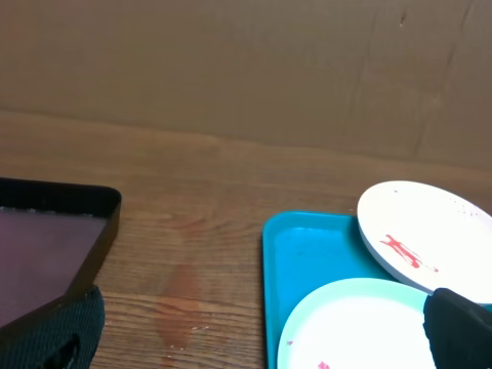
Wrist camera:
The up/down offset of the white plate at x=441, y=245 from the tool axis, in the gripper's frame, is 16.8cm down.
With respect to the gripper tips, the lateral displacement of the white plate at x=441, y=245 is 21.1cm to the right.
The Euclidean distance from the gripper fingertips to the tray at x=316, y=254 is 27.5cm.
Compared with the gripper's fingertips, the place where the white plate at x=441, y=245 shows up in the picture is higher.
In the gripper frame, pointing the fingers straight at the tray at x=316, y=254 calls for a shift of 5.5cm to the right and 15.4cm down.
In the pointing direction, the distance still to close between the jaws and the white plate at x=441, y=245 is 25.6cm.
